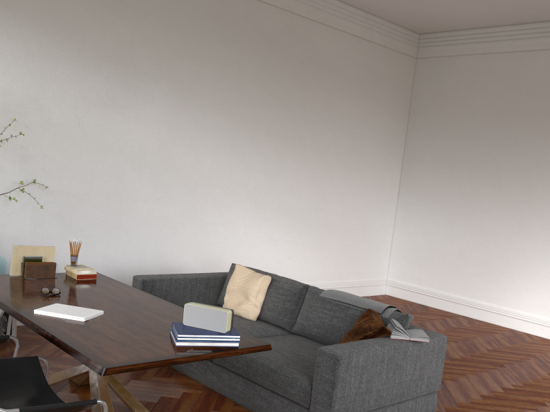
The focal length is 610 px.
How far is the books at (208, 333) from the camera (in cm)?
345.0
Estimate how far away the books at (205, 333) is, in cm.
345.2
